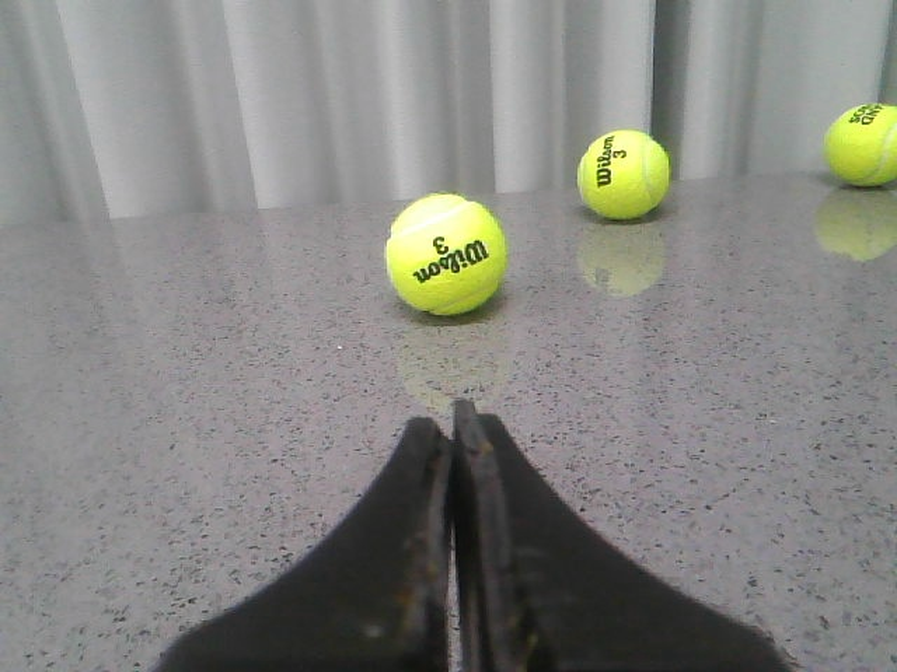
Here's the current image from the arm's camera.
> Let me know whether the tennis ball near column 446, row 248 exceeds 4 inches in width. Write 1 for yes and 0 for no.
0
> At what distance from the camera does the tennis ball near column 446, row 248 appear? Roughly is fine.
14 inches.
